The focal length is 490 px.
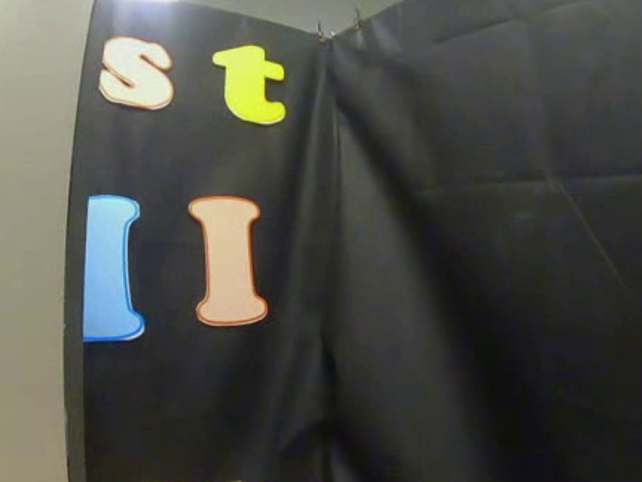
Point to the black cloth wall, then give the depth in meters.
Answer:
(577, 287), 0.694 meters

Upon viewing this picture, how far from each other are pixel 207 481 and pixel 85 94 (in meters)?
0.951

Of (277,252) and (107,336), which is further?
(277,252)

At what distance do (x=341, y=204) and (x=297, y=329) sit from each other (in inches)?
14.54

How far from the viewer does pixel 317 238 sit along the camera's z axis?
1193mm

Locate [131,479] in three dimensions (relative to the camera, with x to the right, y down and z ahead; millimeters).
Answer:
(-367, 556, 797)

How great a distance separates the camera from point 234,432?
3.196ft

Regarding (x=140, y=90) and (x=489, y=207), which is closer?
(x=489, y=207)

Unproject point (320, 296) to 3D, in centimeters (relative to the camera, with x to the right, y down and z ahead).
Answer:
(0.0, 15.4, 116.3)

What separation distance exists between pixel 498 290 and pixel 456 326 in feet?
0.401

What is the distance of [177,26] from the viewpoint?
1.106 metres

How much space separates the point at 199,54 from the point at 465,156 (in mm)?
710

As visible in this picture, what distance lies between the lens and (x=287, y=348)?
1100 mm

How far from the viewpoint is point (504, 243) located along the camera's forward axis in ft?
2.710

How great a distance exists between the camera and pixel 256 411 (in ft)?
3.342

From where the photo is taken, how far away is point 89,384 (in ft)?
2.511

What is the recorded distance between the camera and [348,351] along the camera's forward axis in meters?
1.073

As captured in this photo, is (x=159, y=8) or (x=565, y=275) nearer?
(x=565, y=275)
